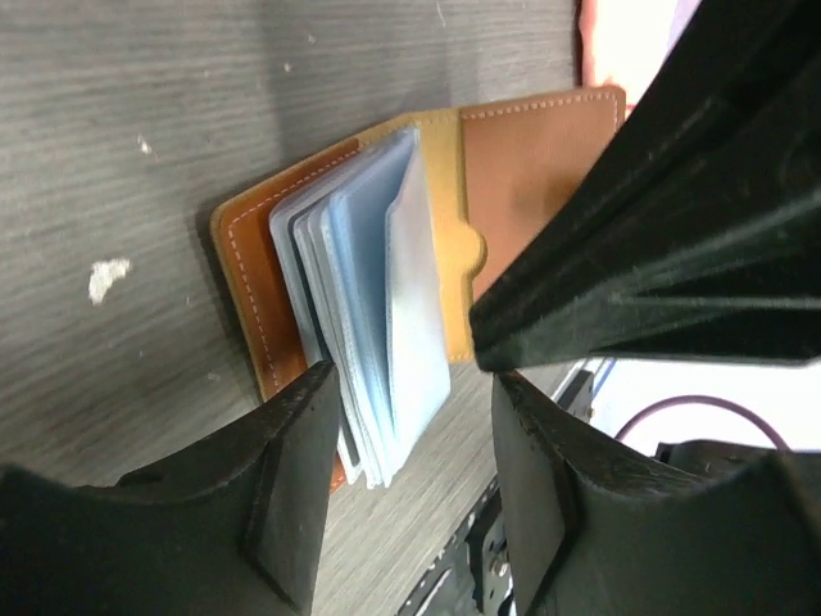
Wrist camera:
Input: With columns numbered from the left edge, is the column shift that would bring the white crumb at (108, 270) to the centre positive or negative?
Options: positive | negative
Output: positive
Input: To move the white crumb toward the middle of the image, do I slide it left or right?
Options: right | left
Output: right
